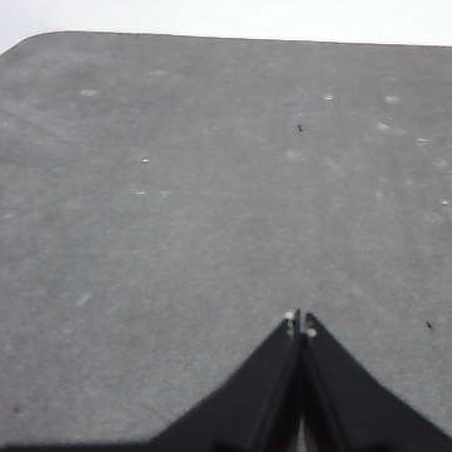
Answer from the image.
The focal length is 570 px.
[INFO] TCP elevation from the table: 11.5 cm
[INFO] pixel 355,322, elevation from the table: 0.0 cm
